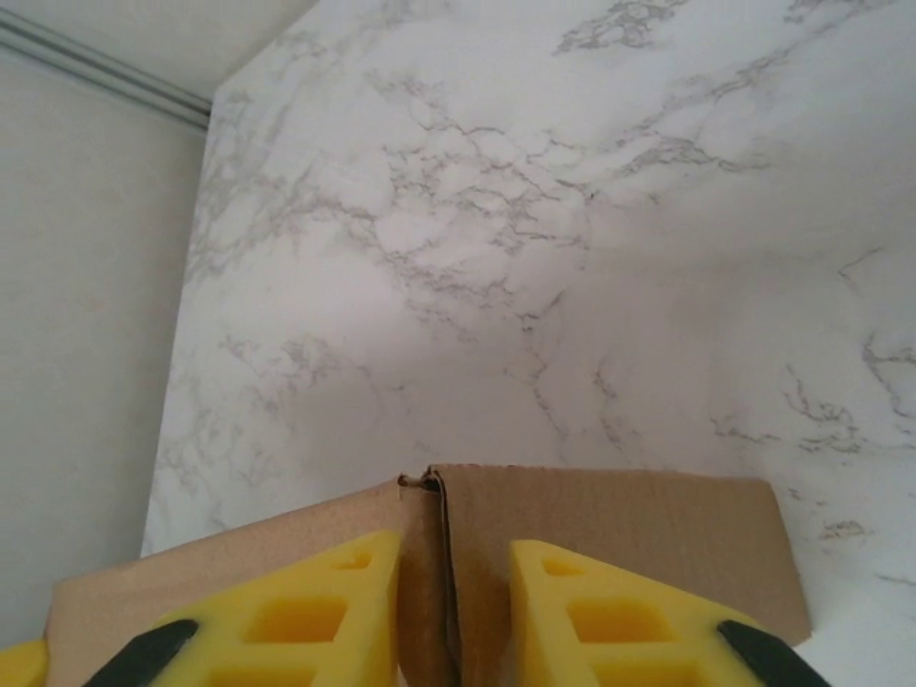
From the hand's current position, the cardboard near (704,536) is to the right.
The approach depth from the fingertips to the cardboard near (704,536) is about 0.05 m.
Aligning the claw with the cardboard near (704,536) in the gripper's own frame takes 0.07 m right and 0.04 m down.
